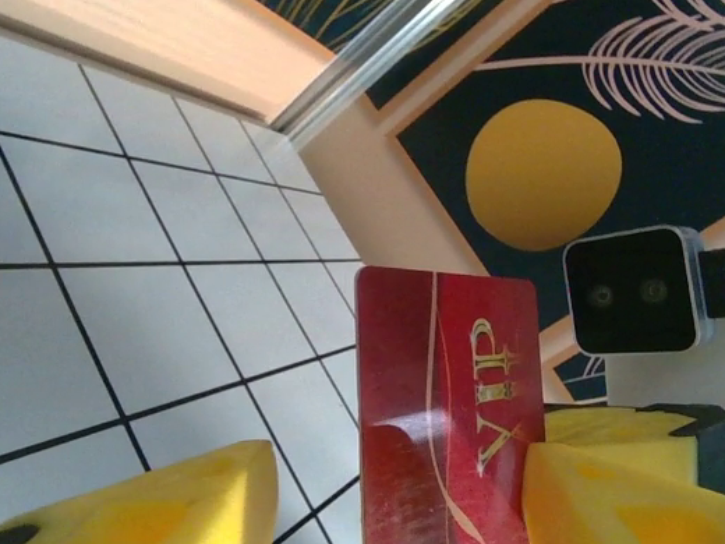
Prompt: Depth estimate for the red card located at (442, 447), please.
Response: In camera coordinates, the red card located at (442, 447) has a depth of 94 mm.

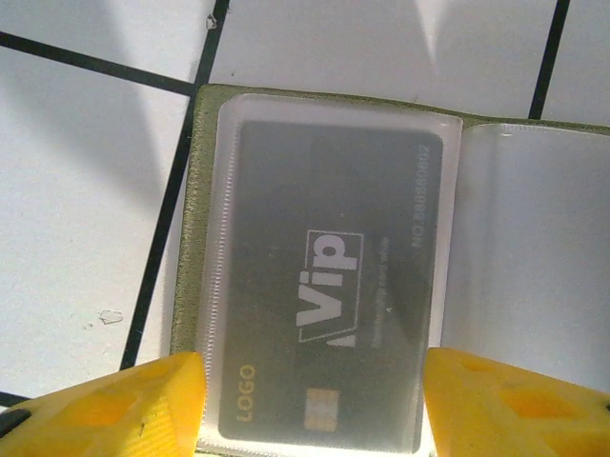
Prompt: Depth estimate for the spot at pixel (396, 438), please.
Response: In camera coordinates, the spot at pixel (396, 438) has a depth of 103 mm.

